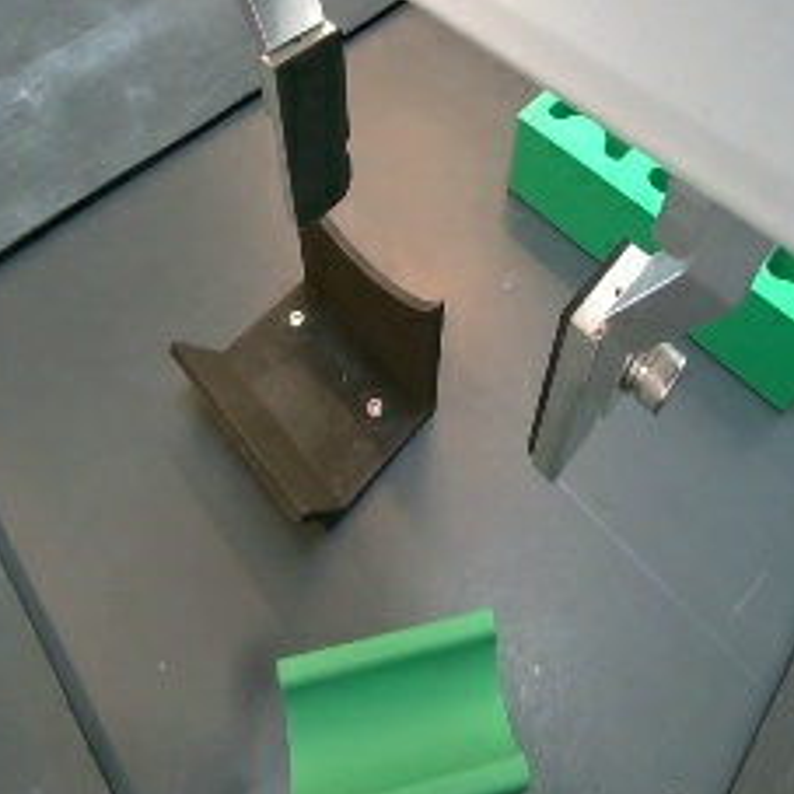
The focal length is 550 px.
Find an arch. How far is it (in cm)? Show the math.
Position in the image: (400, 732)
Edge pixels: (292, 759), (507, 707)
Span in pixels = √((507 − 292)² + (759 − 707)²) = 221 px
True span ≈ 9.9 cm
Distance = focal length × true span / span in pixels = 550 × 9.9 / 221 = 24.6 cm
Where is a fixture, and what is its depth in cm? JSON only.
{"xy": [313, 390], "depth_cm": 34.2}
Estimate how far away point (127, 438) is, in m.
0.334
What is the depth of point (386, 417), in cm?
33.3
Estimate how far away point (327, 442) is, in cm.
32.6
